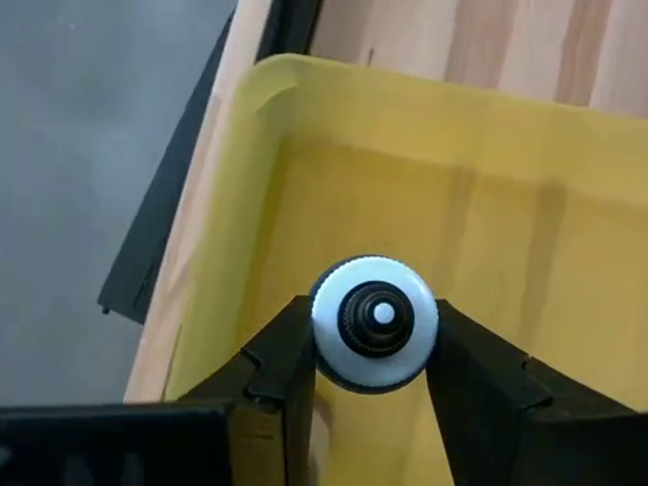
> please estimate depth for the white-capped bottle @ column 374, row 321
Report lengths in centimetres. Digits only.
9.0
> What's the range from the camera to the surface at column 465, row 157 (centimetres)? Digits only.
20.9
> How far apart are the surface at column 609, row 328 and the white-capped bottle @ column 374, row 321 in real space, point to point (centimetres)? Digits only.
16.5
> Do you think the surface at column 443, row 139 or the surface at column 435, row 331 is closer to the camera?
surface at column 435, row 331
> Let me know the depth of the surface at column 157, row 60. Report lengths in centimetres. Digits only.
112.1
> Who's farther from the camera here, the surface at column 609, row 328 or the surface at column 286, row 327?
surface at column 609, row 328
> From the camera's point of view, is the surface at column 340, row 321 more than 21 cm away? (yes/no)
no
